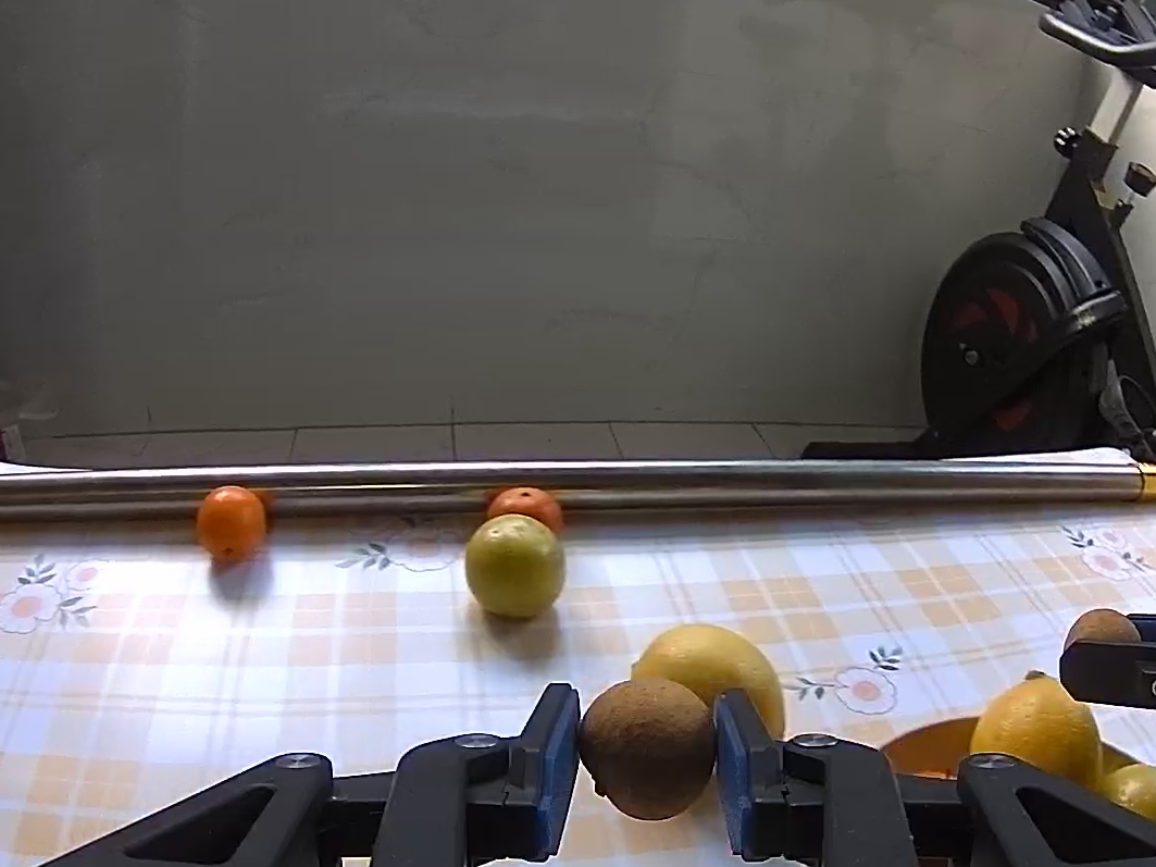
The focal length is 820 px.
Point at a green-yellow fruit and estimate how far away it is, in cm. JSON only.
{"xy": [514, 565], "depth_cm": 35.7}
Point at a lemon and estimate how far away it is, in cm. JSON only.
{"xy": [708, 658], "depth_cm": 29.3}
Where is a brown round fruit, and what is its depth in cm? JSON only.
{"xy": [647, 737], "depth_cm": 13.2}
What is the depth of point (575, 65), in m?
1.184
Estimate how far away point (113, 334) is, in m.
1.224
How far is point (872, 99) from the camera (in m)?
1.313
